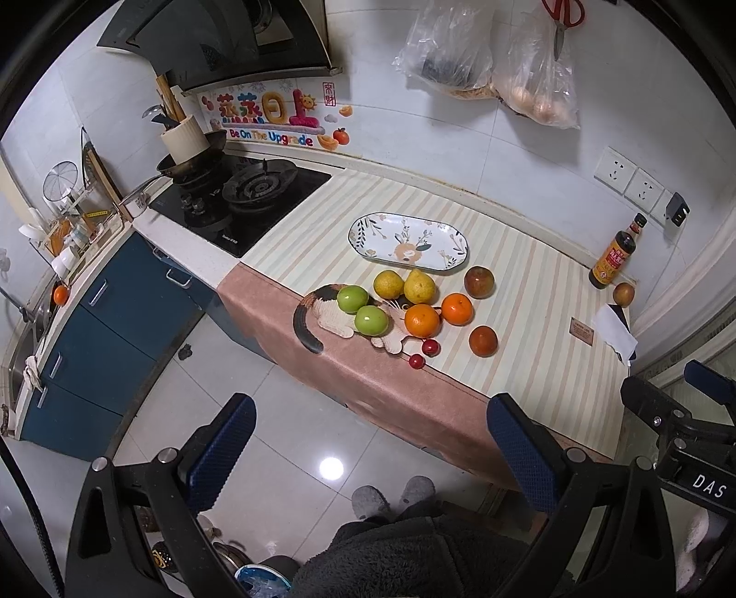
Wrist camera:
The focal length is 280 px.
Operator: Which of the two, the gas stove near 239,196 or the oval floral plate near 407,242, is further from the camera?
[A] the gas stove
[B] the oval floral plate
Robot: A
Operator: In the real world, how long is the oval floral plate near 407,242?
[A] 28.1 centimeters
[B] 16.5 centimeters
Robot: A
